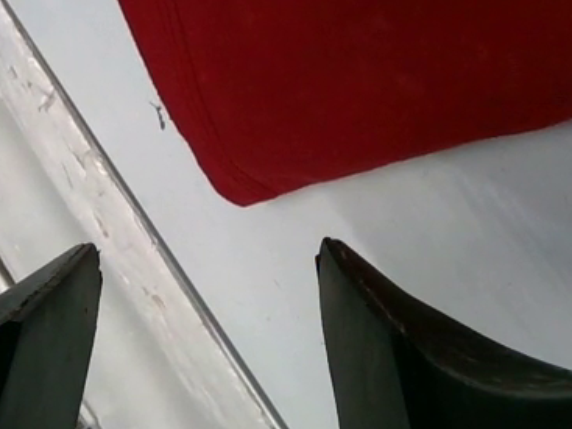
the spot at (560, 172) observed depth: 14 cm
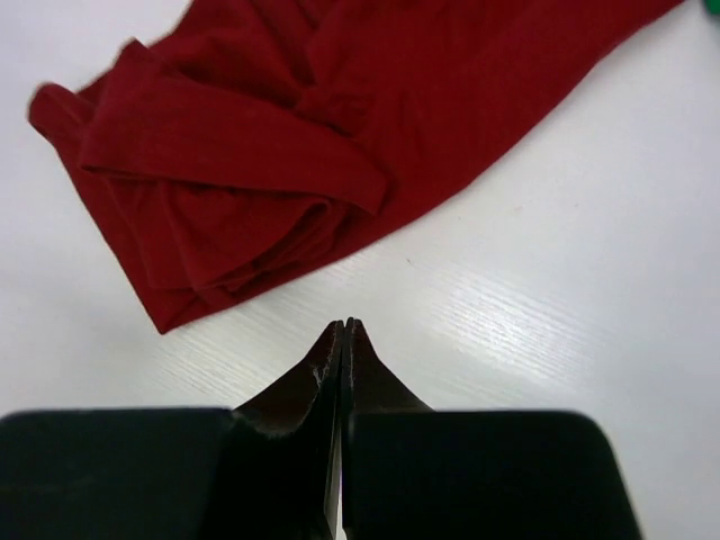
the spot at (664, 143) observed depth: 26 cm
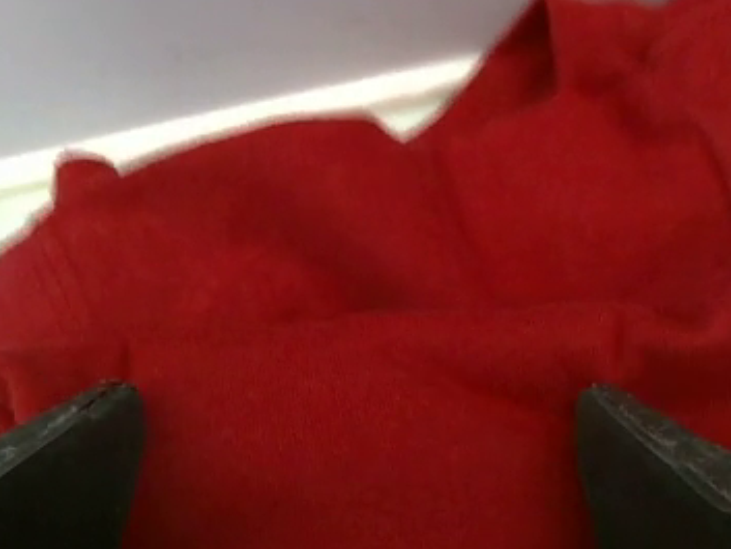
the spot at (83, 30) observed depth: 20 cm
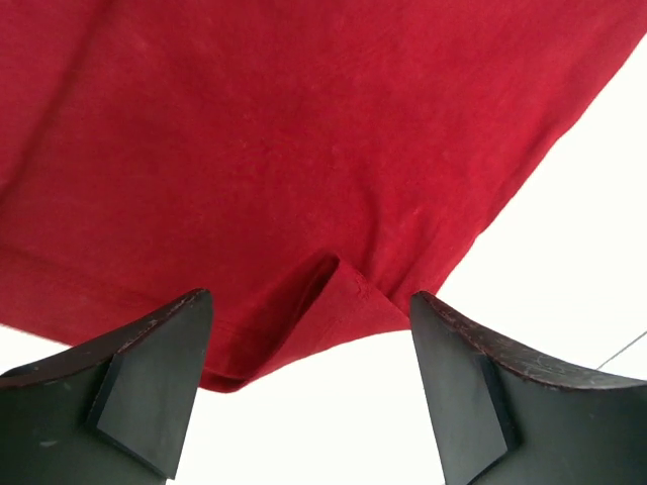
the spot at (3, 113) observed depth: 12 cm
